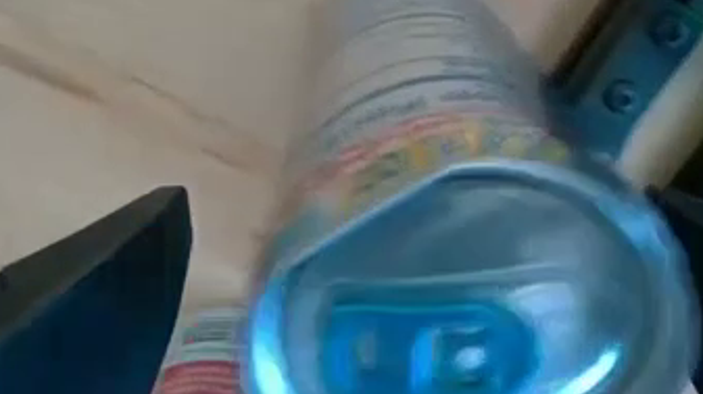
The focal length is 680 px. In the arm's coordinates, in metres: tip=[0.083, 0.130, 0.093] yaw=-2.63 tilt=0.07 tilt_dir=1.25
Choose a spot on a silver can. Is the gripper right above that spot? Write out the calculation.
Silver can: pixel (470, 349)
Spot straight below the gripper: (427, 216)
Gap right in the picture ≈ 0.005 m
Gap up in the picture ≈ -0.002 m
Picture right, in the arm's axes = (cos(yaw), sin(yaw)) = (cos(-2.63), sin(-2.63)) = (-0.872, -0.490)
Picture up, in the arm's axes = (-sin(yaw), cos(yaw)) = (0.490, -0.872)
Move = gap right * picture right + gap up * picture up = 0.005 * (-0.872, -0.490) + (-0.002) * (0.490, -0.872) = (-0.005, -0.001) m
Goal = tip + move = (0.083, 0.130) + (-0.005, -0.001) = (0.078, 0.129) m
Distance to move = sqrt((-0.005)^2 + (-0.001)^2) = 0.005 m
Lined up (within 0.02 m)? 0.005 < 0.02, so yes
